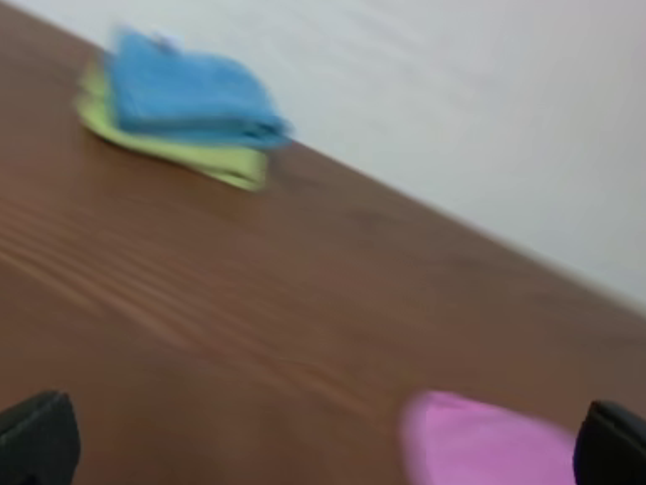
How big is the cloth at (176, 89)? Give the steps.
Actual size ~ 14.0 cm
Opposite edges: (110, 78), (272, 105)
Size in pixels = sqrt((272 - 110)**2 + (105 - 78)**2) = 164 px
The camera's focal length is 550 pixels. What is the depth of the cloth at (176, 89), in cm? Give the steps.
Distance = focal length * actual size / size in pixels = 550 * 14.0 / 164 = 47.0 cm
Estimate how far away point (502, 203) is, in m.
0.670
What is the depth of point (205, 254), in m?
0.395
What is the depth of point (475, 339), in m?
0.461
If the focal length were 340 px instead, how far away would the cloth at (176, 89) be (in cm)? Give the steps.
Distance = focal length * actual size / size in pixels = 340 * 14.0 / 164 = 29.0 cm
